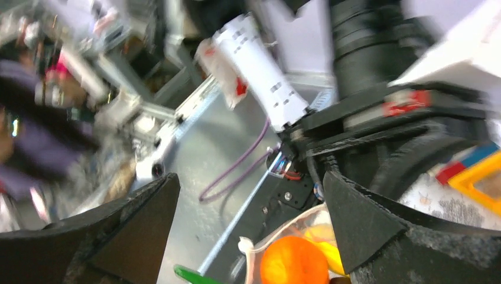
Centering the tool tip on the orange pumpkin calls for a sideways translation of 1.8 inches to the right.
